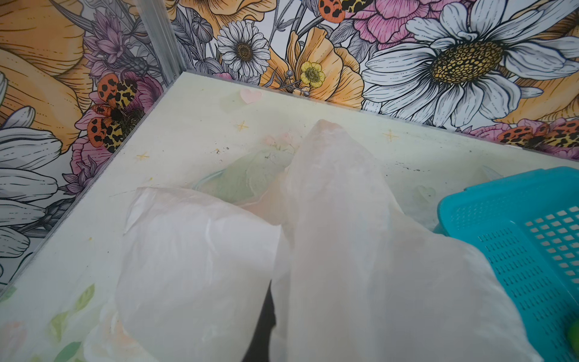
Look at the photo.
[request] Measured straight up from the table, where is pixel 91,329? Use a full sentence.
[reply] Relative to the table, the height of pixel 91,329 is 0.0 cm.
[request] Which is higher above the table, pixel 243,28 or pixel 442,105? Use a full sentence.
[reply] Of pixel 243,28 and pixel 442,105, pixel 243,28 is higher.
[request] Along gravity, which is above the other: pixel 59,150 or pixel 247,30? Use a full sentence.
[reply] Of pixel 59,150 and pixel 247,30, pixel 247,30 is higher.
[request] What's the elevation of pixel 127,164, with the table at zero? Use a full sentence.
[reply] Measured up from the table, pixel 127,164 is at 0.0 cm.
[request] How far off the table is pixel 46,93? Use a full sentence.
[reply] Measured up from the table, pixel 46,93 is at 10.8 cm.
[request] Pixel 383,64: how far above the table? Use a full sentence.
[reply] Relative to the table, the height of pixel 383,64 is 9.5 cm.
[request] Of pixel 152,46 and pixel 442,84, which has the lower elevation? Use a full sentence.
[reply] Of pixel 152,46 and pixel 442,84, pixel 152,46 is lower.
